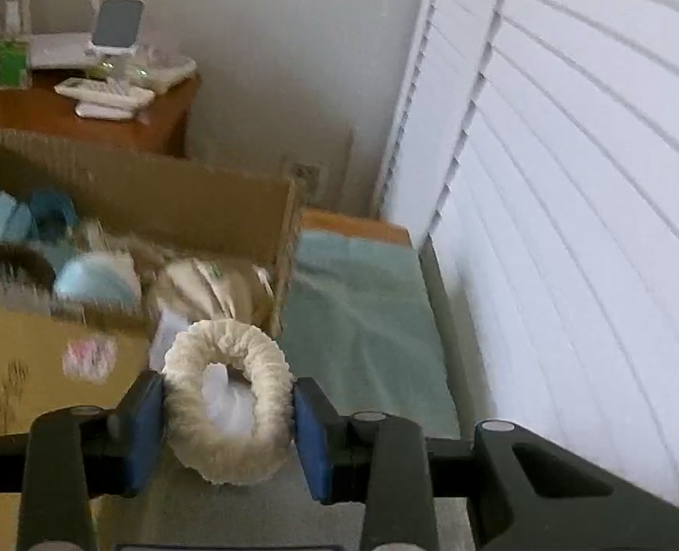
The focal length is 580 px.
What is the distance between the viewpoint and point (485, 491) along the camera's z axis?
83 mm

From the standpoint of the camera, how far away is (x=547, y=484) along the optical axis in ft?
0.27

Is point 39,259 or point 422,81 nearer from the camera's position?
point 39,259

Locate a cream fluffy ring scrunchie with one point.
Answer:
(226, 414)

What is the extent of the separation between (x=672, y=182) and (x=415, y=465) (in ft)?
0.57

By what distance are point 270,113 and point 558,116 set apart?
28.75 inches

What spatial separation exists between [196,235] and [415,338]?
0.16 meters

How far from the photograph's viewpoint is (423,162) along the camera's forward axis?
2.405 feet

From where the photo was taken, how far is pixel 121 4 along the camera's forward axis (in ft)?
2.19

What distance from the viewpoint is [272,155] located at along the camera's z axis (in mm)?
1011

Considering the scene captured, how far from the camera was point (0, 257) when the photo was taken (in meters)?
0.27

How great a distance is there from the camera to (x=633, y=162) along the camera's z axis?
22.2 cm

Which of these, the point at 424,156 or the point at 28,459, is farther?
the point at 424,156

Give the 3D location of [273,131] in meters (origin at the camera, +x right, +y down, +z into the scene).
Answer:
(-0.110, -0.248, 0.984)

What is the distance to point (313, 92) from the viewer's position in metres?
0.95

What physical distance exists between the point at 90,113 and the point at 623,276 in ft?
2.17

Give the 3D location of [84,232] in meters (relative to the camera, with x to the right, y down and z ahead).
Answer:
(-0.160, -0.027, 0.344)

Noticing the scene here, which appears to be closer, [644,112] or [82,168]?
[644,112]
